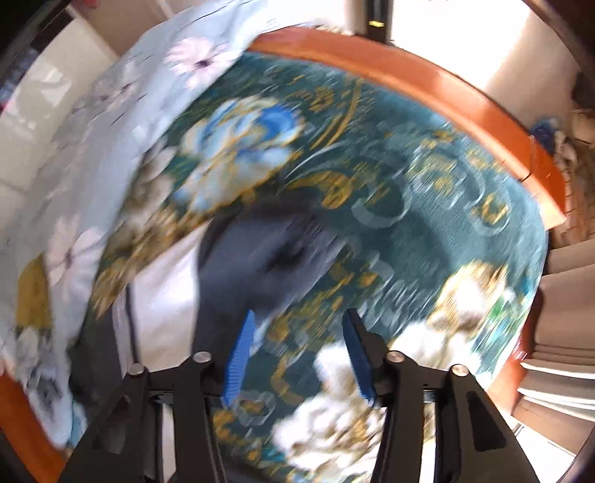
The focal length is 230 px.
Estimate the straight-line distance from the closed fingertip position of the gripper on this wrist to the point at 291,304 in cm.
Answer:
10.3

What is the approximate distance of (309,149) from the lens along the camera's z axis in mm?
258

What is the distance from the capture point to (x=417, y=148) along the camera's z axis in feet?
0.766

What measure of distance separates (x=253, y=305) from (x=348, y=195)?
0.155 metres

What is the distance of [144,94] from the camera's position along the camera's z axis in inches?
9.85

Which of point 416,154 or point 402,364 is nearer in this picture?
point 402,364

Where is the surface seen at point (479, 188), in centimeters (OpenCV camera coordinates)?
(23.2, -8.2, 20.9)

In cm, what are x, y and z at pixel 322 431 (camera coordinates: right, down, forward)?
(3.0, 20.1, 20.0)

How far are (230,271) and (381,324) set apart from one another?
0.163 metres

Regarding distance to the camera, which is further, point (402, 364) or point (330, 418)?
point (330, 418)

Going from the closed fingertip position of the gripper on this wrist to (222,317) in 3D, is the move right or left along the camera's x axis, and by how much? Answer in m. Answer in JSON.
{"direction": "left", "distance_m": 0.079}

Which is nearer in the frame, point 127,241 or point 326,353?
point 326,353

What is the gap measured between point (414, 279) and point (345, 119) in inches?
8.45

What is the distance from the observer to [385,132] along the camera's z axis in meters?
0.245

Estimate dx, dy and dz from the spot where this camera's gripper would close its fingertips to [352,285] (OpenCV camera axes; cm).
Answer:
(5.6, -0.5, 9.3)

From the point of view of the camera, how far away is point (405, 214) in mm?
224

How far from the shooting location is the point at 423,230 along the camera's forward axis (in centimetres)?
21.8

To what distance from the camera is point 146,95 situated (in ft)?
0.826

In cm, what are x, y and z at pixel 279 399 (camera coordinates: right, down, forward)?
(-1.7, 16.2, 21.5)

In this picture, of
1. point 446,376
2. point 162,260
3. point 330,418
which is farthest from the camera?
point 162,260

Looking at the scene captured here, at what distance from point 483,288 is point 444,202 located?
110 millimetres

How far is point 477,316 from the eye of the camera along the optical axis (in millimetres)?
188

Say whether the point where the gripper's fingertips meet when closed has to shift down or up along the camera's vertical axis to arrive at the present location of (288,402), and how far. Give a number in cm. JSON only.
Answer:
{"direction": "down", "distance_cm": 12.8}

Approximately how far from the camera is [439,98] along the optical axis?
0.239m

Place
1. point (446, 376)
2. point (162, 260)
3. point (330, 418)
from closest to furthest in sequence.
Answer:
point (446, 376) < point (330, 418) < point (162, 260)

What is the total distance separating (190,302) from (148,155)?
28.2 centimetres

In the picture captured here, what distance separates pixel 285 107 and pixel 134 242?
304mm
